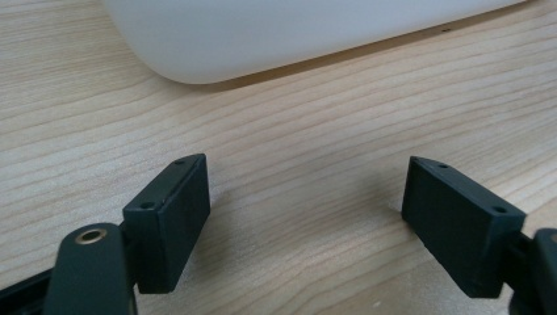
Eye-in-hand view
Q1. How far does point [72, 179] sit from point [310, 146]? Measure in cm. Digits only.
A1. 9.6

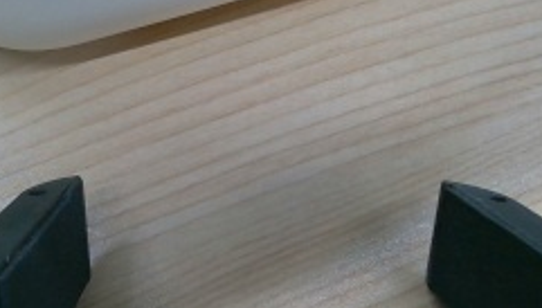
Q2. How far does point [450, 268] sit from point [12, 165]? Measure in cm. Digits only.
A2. 9.9

